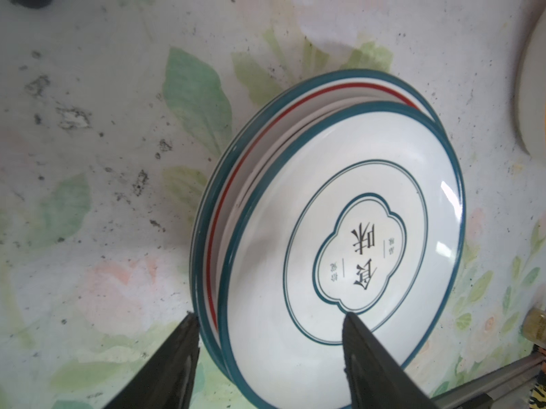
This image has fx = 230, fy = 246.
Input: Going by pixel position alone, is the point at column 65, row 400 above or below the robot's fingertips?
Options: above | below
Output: below
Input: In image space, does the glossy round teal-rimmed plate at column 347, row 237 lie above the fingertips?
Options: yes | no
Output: yes
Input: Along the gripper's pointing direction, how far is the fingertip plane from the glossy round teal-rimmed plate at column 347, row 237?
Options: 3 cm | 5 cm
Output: 5 cm
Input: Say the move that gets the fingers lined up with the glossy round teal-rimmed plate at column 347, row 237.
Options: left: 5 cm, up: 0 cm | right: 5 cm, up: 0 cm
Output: right: 5 cm, up: 0 cm
